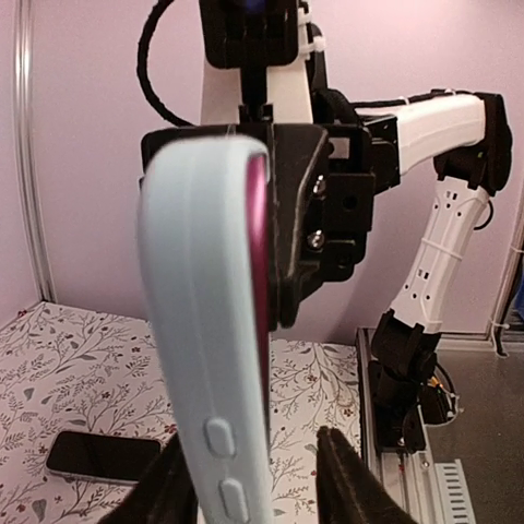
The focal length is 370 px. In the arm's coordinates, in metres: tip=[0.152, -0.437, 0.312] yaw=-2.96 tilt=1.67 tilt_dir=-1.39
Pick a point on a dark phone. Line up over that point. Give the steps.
Dark phone: pixel (83, 455)
Spot straight below the gripper: (258, 444)
Error right in the picture ~ -0.210 m
Error up in the picture ~ 0.212 m, after correcting for the viewing angle (in raw pixels, the point is below the landing spot)
Picture right, in the arm's axes = (cos(yaw), sin(yaw)) = (cos(-2.96), sin(-2.96)) = (-0.984, -0.181)
Picture up, in the arm's axes = (-sin(yaw), cos(yaw)) = (0.181, -0.984)
Move = error right * picture right + error up * picture up = -0.210 * (-0.984, -0.181) + 0.212 * (0.181, -0.984) = (0.245, -0.171) m
Target = tip + move = (0.152, -0.437) + (0.245, -0.171) = (0.397, -0.608) m
Distance to move = sqrt(0.245**2 + (-0.171)**2) = 0.299 m
Lined up to begin with (within 0.02 m)? 0.299 >= 0.02, so no
